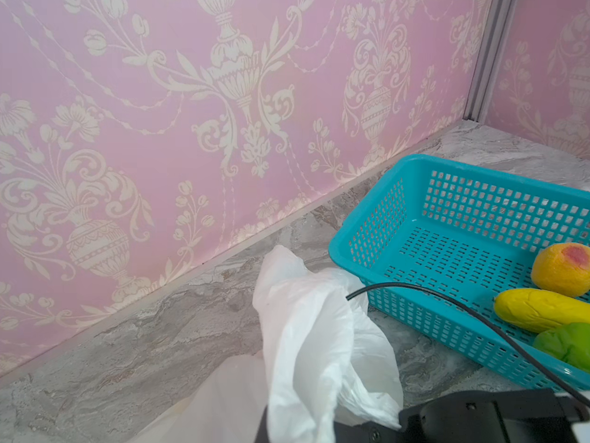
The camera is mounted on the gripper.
Q: Depth difference? pixel [362, 11] vs. the banana near [557, 309]. Use centimeters. Answer in JSON.
A: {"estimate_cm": 16.9}
Q: Depth difference? pixel [249, 270] vs. pixel [111, 403]. Use centimeters. Answer in JSON.
A: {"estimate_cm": 14.8}
Q: Depth difference? pixel [163, 267] vs. the green fruit near [581, 356]. Use centimeters. Answer in JSON.
A: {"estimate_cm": 23.5}
Q: how far between the green fruit near [581, 356] and pixel [163, 267]
Use centimeters. Answer in JSON.
A: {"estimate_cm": 58.5}
Q: Does the camera see pixel [520, 283] at a greater distance than pixel [34, 78]? Answer in JSON.
A: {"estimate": true}
